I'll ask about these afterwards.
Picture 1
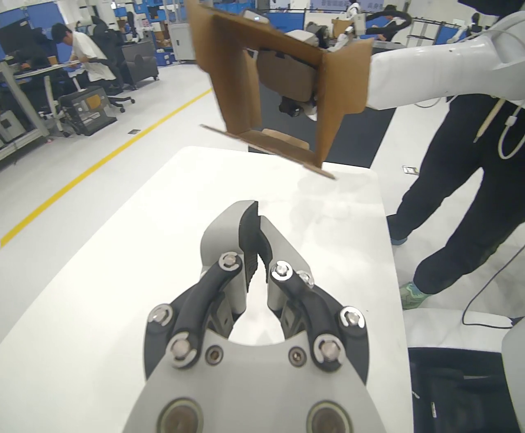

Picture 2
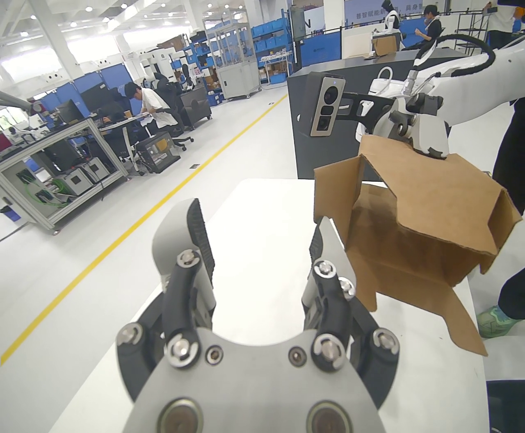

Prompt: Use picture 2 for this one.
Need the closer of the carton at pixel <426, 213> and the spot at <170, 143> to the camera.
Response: The carton at pixel <426, 213>

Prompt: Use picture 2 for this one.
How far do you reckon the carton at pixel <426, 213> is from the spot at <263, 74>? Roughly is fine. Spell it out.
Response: Seven hundred four centimetres

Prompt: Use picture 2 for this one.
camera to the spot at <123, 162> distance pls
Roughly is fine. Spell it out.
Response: Two hundred ninety-two centimetres

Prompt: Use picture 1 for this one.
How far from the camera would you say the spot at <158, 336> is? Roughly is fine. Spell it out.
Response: Seven centimetres

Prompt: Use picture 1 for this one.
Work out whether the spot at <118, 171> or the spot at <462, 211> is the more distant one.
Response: The spot at <118, 171>

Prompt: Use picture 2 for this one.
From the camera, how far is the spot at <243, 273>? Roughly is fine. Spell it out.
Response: Forty-four centimetres

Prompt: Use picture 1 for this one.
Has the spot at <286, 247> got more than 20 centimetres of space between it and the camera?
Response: No

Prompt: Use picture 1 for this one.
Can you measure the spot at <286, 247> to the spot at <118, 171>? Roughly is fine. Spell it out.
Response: Two hundred five centimetres

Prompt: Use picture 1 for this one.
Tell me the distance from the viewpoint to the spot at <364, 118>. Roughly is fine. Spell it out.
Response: Ninety-one centimetres

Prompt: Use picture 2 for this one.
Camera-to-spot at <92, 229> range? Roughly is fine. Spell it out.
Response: Two hundred four centimetres

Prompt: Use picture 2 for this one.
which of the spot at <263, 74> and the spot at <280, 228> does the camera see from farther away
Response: The spot at <263, 74>

